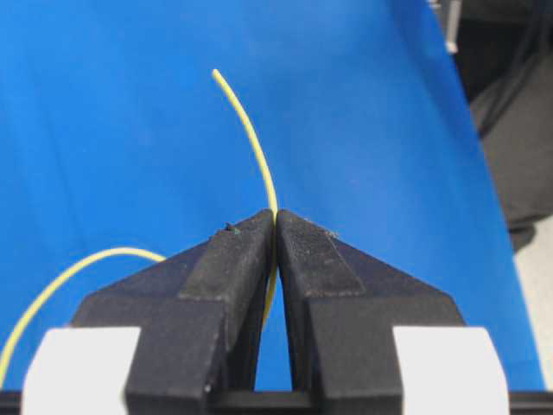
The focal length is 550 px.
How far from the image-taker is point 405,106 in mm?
291

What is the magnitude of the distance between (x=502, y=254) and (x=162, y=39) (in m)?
0.209

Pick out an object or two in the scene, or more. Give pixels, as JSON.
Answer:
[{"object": "thin yellow solder wire", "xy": [260, 156]}]

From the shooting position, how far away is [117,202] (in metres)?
0.255

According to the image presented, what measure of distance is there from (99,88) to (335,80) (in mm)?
118

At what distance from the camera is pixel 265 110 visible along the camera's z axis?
0.902 ft

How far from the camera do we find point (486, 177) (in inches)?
11.70

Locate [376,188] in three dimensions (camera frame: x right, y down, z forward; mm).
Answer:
(56, -8, 283)

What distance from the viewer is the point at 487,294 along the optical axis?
290mm

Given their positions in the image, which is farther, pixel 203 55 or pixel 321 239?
pixel 203 55

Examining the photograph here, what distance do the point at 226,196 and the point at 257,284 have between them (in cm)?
14.0

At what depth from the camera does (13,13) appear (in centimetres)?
25.2

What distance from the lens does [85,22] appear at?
26.0cm

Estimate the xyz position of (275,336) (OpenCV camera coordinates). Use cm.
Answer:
(0.4, 6.4, 26.6)

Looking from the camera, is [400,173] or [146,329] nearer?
[146,329]

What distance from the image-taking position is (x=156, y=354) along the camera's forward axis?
6.9 centimetres

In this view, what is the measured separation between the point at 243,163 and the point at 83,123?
77 millimetres

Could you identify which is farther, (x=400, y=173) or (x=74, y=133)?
(x=400, y=173)
